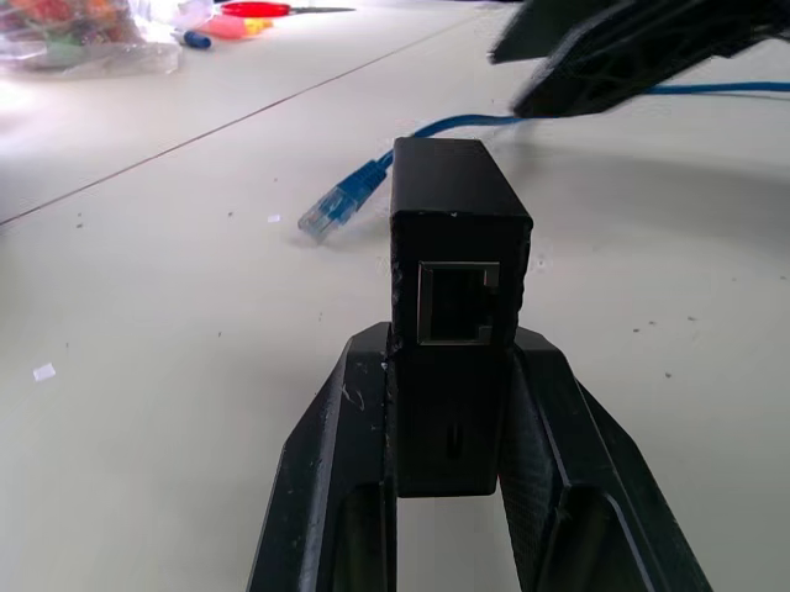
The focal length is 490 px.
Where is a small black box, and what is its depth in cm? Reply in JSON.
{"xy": [453, 308], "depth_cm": 7.5}
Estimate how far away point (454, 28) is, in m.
0.48
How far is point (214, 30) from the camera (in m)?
0.49
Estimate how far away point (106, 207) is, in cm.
21.0
